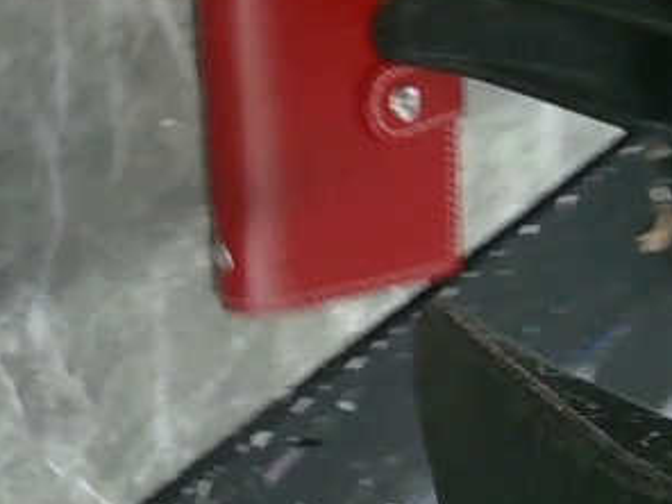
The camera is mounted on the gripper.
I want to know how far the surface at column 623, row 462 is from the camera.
about 8.7 centimeters

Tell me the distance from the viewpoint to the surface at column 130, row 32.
about 21.2 centimeters

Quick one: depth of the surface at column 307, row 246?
about 23.6 centimeters

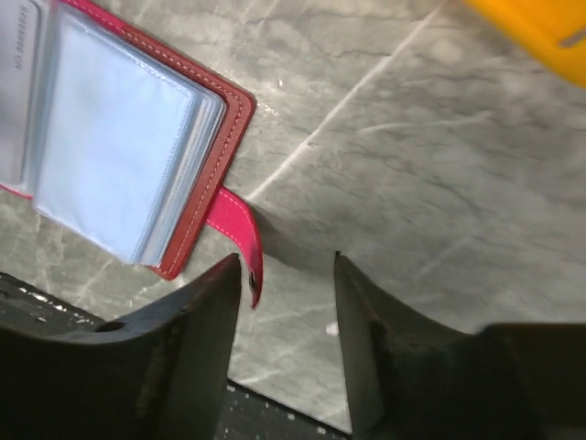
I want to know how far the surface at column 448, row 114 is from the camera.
about 12.9 centimeters

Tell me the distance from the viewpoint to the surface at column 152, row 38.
about 13.8 centimeters

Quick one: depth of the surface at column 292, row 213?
about 16.0 centimeters

